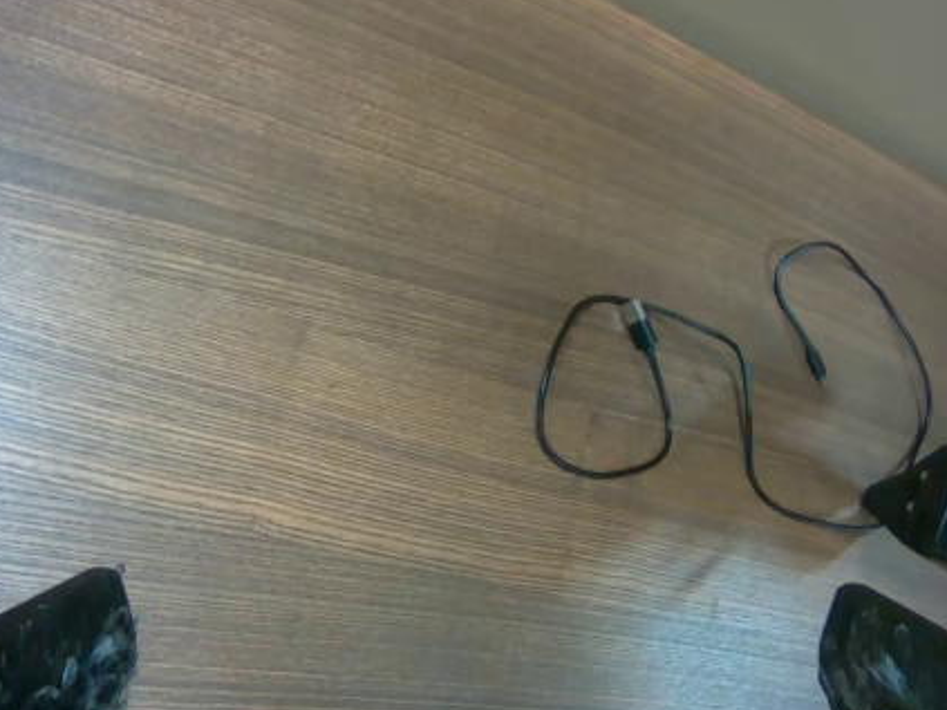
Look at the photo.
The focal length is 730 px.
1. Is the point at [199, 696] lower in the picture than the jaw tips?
yes
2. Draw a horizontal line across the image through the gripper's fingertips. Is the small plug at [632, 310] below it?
no
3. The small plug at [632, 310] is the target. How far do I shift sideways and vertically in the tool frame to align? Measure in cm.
8.7 to the right, then 9.6 down
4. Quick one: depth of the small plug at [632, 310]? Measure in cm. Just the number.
43.9
